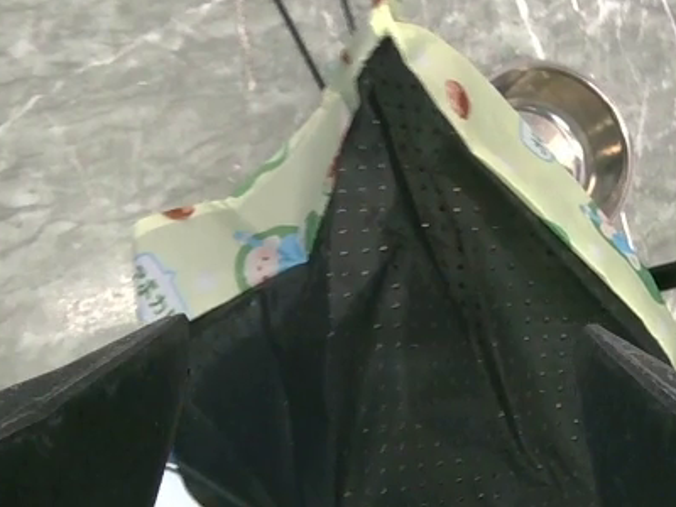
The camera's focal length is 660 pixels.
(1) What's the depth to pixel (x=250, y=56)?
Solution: About 410 mm from the camera.
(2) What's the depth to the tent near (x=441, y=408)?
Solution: About 267 mm from the camera.
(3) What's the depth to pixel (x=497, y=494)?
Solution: About 266 mm from the camera.
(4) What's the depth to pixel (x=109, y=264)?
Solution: About 388 mm from the camera.
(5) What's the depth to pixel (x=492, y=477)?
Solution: About 266 mm from the camera.
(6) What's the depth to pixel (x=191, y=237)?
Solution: About 315 mm from the camera.
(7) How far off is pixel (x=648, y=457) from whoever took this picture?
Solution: Maybe 98 mm.
